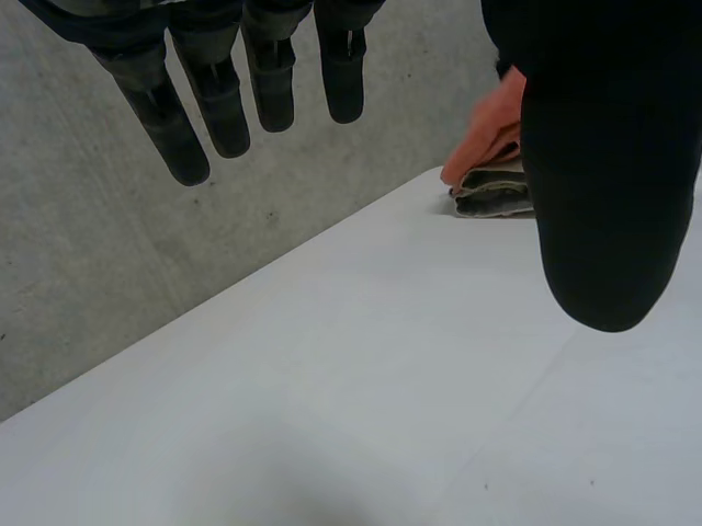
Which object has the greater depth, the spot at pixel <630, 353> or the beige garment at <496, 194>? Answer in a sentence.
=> I'd go with the beige garment at <496, 194>.
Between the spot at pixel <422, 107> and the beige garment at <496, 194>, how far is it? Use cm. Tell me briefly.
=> About 42.2 cm apart.
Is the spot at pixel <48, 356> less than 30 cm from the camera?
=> no
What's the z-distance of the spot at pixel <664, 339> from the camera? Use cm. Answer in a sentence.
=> That's 32.8 cm.
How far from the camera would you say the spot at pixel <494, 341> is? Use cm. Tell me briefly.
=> 38.5 cm.
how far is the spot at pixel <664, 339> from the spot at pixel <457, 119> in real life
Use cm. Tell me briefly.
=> Somewhere around 83.1 cm.
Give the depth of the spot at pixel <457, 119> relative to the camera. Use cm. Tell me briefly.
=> Looks like 104.8 cm.
